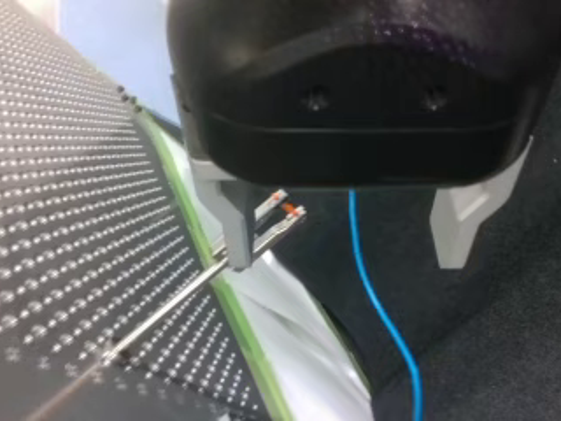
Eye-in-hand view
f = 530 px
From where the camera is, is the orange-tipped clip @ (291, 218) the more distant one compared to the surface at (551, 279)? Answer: no
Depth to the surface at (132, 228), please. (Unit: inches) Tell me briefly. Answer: The surface at (132, 228) has a depth from the camera of 21.8 in.
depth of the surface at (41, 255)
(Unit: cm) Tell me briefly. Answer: The camera sees the surface at (41, 255) at a depth of 39.1 cm.
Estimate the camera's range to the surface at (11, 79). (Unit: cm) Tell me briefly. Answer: Relative to the camera, the surface at (11, 79) sits at a depth of 57.7 cm.
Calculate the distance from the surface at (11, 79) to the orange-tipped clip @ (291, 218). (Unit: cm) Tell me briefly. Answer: The distance separating the surface at (11, 79) and the orange-tipped clip @ (291, 218) is roughly 38.8 cm.
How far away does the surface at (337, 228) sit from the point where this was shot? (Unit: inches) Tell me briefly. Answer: The surface at (337, 228) sits 41.6 in from the camera.
